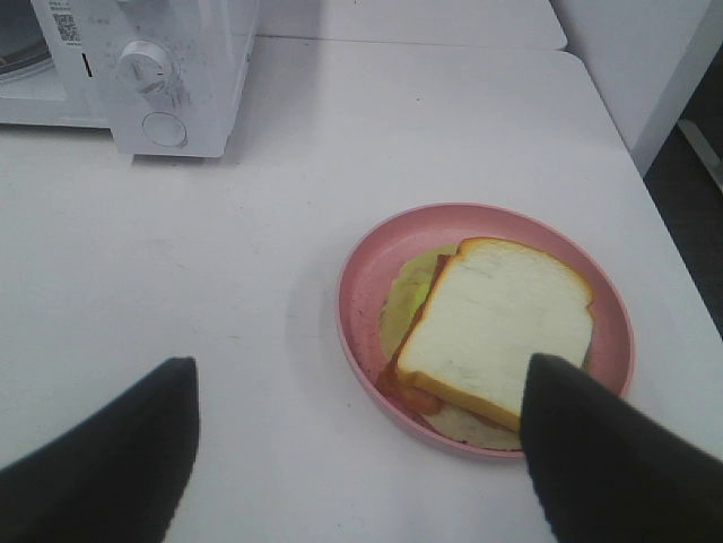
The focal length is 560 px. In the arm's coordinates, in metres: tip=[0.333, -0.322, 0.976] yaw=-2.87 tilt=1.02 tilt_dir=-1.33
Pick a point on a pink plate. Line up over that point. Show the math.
Pink plate: at (420, 229)
Spot straight below the gripper: below the image
Gap right in the image ≈ 0.070 m
Gap up in the image ≈ 0.244 m
Image right, in the arm's axes = (cos(yaw), sin(yaw)) = (cos(-2.87), sin(-2.87)) = (-0.963, -0.268)
Image up, in the arm's axes = (-sin(yaw), cos(yaw)) = (0.268, -0.963)
Move = gap right × image right + gap up × image up = 0.070 × (-0.963, -0.268) + 0.244 × (0.268, -0.963) = (-0.002, -0.254) m
Target = tip + move = (0.333, -0.322) + (-0.002, -0.254) = (0.331, -0.576) m
Length of the move = √((-0.002)² + (-0.254)²) = 0.254 m
Lined up already (within 0.02 m)? 0.254 ≥ 0.02, so no
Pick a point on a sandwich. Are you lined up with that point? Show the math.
Sandwich: at (470, 308)
Spot straight below the gripper: below the image
Gap right in the image ≈ 0.091 m
Gap up in the image ≈ 0.147 m
Image right, in the arm's axes = (cos(yaw), sin(yaw)) = (cos(-2.87), sin(-2.87)) = (-0.963, -0.268)
Image up, in the arm's axes = (-sin(yaw), cos(yaw)) = (0.268, -0.963)
Move = gap right × image right + gap up × image up = 0.091 × (-0.963, -0.268) + 0.147 × (0.268, -0.963) = (-0.048, -0.166) m
Target = tip + move = (0.333, -0.322) + (-0.048, -0.166) = (0.285, -0.488) m
Length of the move = √((-0.048)² + (-0.166)²) = 0.173 m
Lined up (within 0.02 m)? 0.173 ≥ 0.02, so no
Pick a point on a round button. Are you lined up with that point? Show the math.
Round button: at (164, 129)
Spot straight below the gripper: below the image
Gap right in the image ≈ -0.148 m
Gap up in the image ≈ 0.330 m
Image right, in the arm's axes = (cos(yaw), sin(yaw)) = (cos(-2.87), sin(-2.87)) = (-0.963, -0.268)
Image up, in the arm's axes = (-sin(yaw), cos(yaw)) = (0.268, -0.963)
Move = gap right × image right + gap up × image up = -0.148 × (-0.963, -0.268) + 0.330 × (0.268, -0.963) = (0.231, -0.278) m
Target = tip + move = (0.333, -0.322) + (0.231, -0.278) = (0.564, -0.600) m
Length of the move = √(0.231² + (-0.278)²) = 0.361 m
Lined up (within 0.02 m)? 0.361 ≥ 0.02, so no
